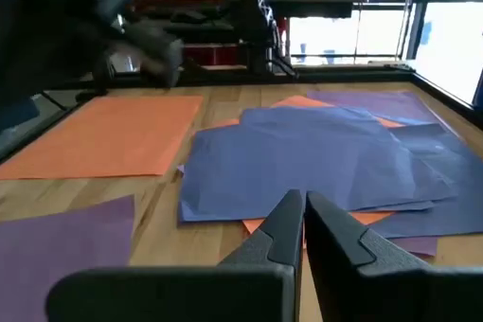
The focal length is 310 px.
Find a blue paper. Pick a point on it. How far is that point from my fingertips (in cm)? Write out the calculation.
Where the fingertips would meet: at (306, 205), depth ≈ 10.9 cm
Blue paper: at (324, 150), depth ≈ 44.5 cm
Ahead = object depth - fingertip depth = 44.5 - 10.9 = 33.6 cm
Right of the fingertips ≈ 5.8 cm
Down from the fingertips ≈ -2.3 cm
Total distance = √(ahead² + right² + down²) = √(33.6² + 5.8² + (-2.3)²) = 34.2 cm
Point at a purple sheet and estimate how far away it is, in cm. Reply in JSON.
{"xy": [31, 250], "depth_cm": 28.5}
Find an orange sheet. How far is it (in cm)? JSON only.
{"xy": [117, 140], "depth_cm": 48.0}
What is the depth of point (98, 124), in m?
0.535
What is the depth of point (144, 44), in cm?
20.8
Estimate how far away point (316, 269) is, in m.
0.086
